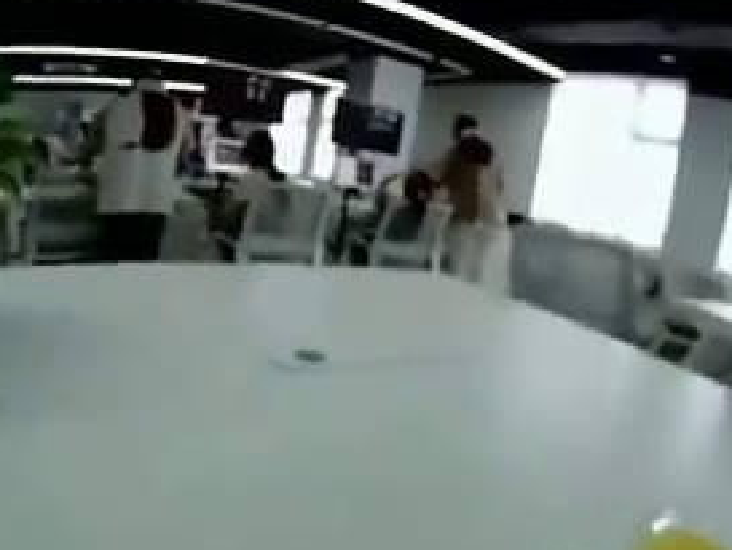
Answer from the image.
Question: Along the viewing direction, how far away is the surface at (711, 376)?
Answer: about 1.989 meters

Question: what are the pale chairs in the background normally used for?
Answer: they're for sitting on, usually while working at a desk.

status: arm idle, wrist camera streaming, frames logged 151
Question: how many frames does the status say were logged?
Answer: 151 frames

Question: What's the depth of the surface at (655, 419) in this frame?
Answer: about 0.626 meters

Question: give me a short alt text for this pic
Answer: blurry view across a white table in a busy office

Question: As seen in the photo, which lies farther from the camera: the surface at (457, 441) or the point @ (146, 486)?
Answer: the surface at (457, 441)

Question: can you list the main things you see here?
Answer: there's a big white table, some chairs, a few people, monitors, bright windows, strip lights and a bit of a green plant.

